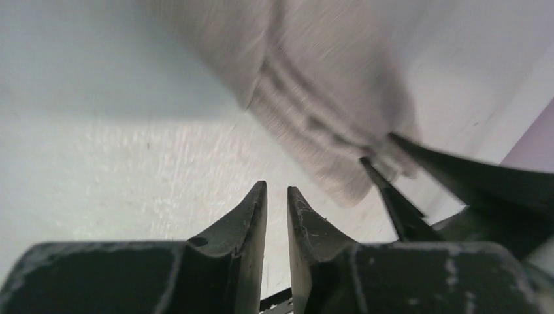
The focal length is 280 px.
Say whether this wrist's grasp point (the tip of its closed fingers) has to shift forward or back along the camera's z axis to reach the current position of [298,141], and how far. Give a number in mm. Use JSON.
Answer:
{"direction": "forward", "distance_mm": 36}

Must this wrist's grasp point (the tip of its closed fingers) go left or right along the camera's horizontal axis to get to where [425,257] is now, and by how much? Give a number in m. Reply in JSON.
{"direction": "right", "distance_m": 0.019}

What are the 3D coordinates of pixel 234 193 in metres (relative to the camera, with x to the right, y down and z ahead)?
(-0.032, 0.025, 0.201)

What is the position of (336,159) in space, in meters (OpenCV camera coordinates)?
(0.046, 0.001, 0.222)

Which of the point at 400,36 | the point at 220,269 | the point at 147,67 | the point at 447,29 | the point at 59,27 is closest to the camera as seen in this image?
the point at 220,269

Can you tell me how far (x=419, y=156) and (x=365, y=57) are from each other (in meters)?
0.08

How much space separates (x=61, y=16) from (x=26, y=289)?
0.11m

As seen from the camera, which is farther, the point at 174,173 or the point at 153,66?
the point at 174,173

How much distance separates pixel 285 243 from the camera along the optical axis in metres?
0.29

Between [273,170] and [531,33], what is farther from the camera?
[531,33]

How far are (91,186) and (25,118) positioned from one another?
4.3 centimetres

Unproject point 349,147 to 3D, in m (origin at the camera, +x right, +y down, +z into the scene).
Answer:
(0.054, -0.008, 0.215)

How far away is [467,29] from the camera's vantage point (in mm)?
255

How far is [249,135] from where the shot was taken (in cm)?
17.9

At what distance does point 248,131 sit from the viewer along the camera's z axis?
0.581ft

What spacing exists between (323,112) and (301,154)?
3.7 centimetres

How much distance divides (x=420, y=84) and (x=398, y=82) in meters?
0.06

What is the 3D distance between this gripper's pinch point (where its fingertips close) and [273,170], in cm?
6.4

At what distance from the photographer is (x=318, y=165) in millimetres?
218

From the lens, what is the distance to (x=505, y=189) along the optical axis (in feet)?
0.47

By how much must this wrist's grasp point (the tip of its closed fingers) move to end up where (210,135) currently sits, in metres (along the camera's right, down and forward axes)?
(-0.038, -0.031, 0.013)

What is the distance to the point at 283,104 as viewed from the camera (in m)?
0.16

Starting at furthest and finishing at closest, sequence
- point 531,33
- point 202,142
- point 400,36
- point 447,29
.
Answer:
point 531,33 > point 447,29 > point 400,36 > point 202,142

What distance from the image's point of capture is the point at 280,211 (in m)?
0.25

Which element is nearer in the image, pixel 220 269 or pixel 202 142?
pixel 220 269

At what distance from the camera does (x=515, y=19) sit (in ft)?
0.98
